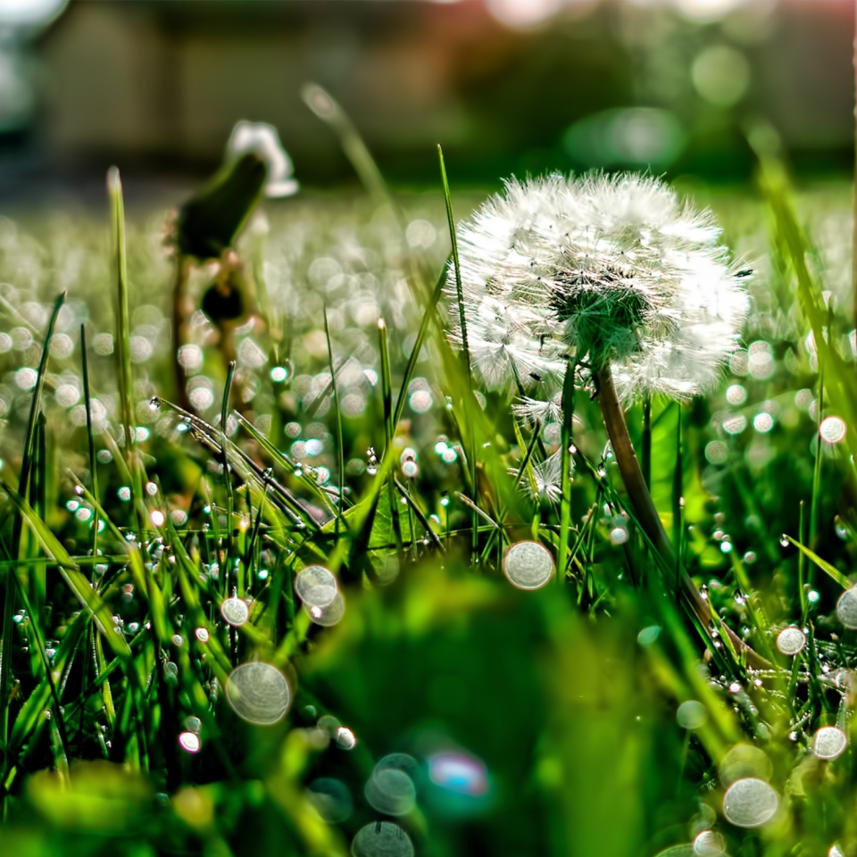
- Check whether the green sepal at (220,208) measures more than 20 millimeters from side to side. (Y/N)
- N
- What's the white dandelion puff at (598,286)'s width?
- 40 millimeters
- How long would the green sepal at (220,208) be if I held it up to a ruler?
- 22 millimeters
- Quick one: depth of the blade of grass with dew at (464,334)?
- 224 millimeters
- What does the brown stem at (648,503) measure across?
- 3 millimeters
